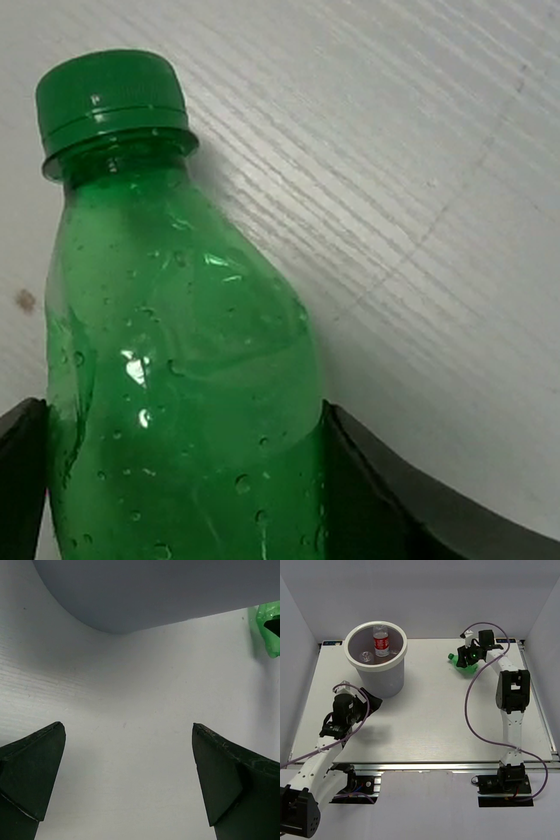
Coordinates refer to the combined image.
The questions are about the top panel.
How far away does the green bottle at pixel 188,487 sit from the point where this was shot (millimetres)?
117 mm
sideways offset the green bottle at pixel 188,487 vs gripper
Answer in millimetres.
right: 2 mm
